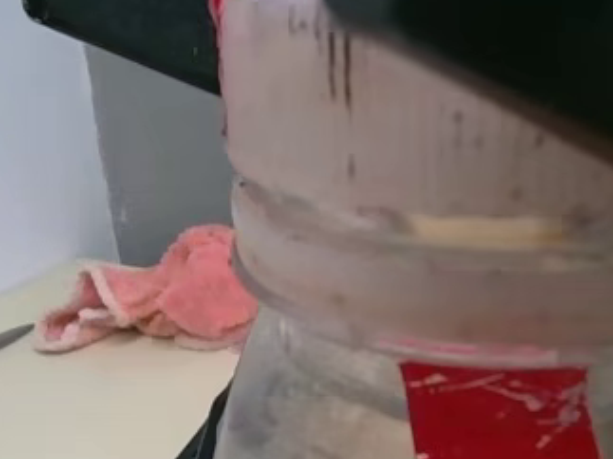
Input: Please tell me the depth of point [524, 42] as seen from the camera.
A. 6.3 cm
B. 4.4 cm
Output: A
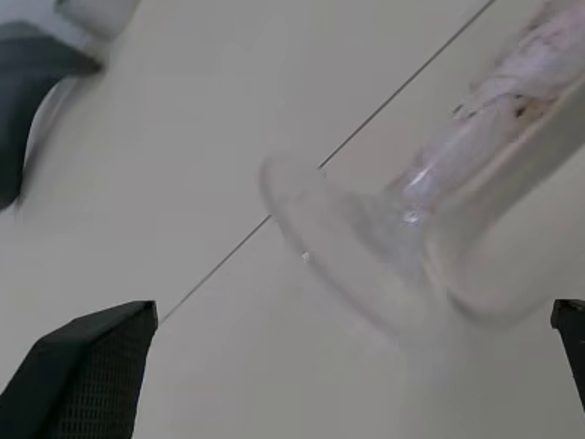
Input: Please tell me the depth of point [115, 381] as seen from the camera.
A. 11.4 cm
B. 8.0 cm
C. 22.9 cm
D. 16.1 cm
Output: B
